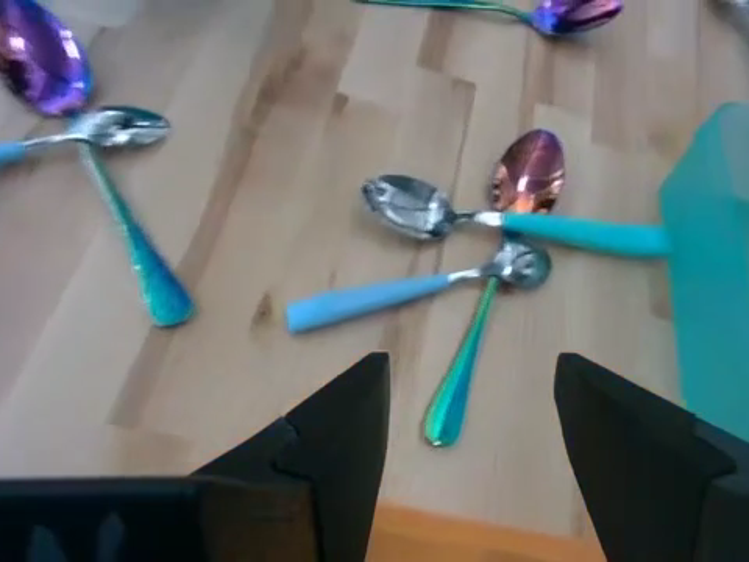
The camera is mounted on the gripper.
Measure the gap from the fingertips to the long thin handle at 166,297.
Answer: Close to 193 mm.
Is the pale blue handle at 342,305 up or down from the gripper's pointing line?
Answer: In gripper coordinates, the vertical direction toward the pale blue handle at 342,305 is down.
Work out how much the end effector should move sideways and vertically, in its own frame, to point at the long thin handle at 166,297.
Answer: You'd move 138 mm to the left and 34 mm down.
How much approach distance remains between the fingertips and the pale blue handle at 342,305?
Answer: Something like 141 mm.
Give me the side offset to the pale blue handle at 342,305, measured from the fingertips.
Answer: Just about 54 mm to the left.
